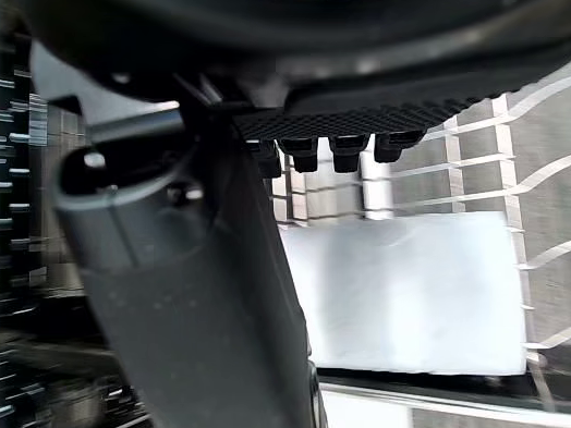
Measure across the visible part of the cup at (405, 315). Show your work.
Actual size ≈ 7.3 cm
Edges: (398, 216), (410, 373)
Size in the image = sqrt((410 - 398)^2 + (373 - 216)^2) = 157 px
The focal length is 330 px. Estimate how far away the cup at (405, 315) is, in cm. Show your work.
Depth = focal length * actual size / size in the image = 330 * 7.3 / 157 = 15.3 cm
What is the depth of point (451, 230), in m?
0.155
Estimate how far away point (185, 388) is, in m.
0.062
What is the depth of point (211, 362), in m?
0.060
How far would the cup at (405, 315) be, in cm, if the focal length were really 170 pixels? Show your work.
Depth = focal length * actual size / size in the image = 170 * 7.3 / 157 = 7.9 cm
